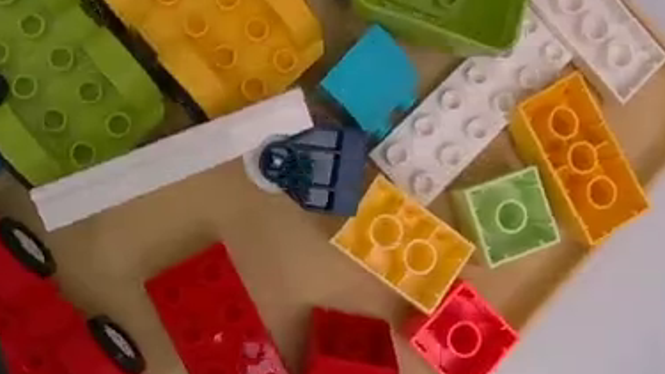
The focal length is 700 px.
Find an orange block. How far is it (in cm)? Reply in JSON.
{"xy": [559, 128], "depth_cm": 28.9}
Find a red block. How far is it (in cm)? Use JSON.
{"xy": [204, 305], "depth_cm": 25.1}
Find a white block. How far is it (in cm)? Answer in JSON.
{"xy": [199, 148], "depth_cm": 23.8}
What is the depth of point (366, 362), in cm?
25.0
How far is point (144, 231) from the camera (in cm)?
27.1
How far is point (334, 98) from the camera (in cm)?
26.1
